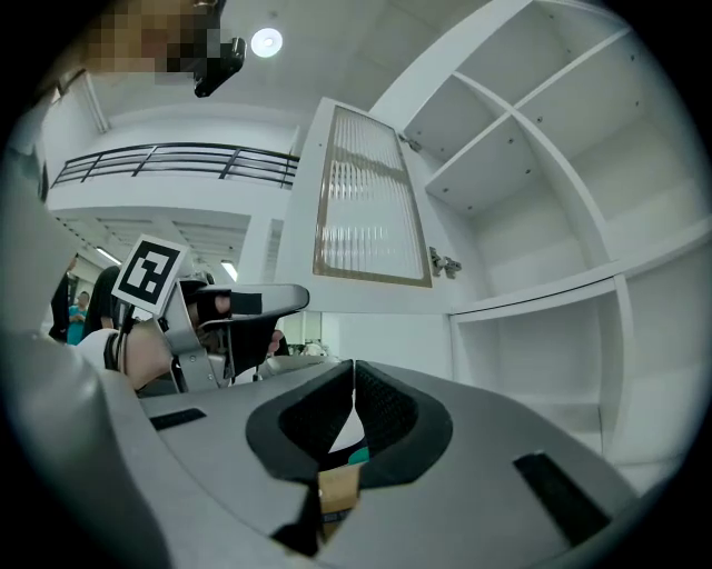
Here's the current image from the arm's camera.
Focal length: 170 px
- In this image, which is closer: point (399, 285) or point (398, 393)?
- point (398, 393)
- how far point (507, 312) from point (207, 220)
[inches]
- approx. 96.3 inches
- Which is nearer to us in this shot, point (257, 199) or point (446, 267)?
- point (446, 267)
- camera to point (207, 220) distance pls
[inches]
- approx. 58.8 inches
